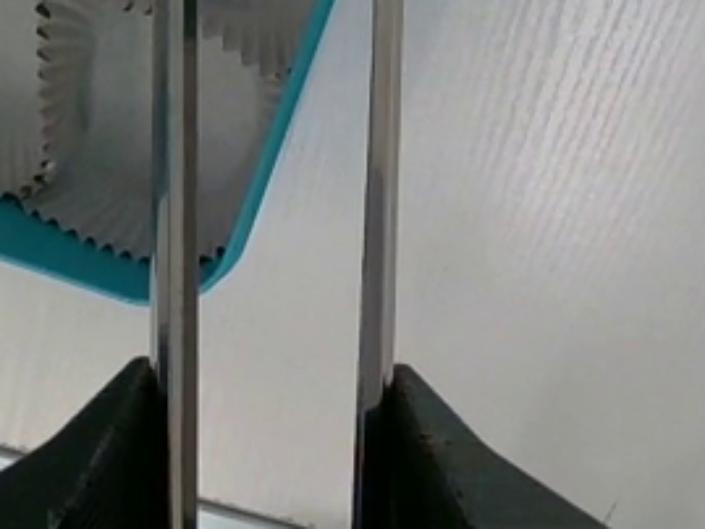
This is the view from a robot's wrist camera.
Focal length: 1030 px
- the point at [321, 268] depth estimate: 11 inches
- closer: the point at [208, 394] or the point at [357, 66]: The point at [357, 66]
- closer to viewer the point at [179, 412] vs the point at [365, 273]: The point at [179, 412]
- distance from the point at [365, 273] to the point at [357, 66]: 2 inches
- sensor-to-point at [328, 132] distance: 11 inches
- estimated depth of the point at [659, 289]: 11 inches
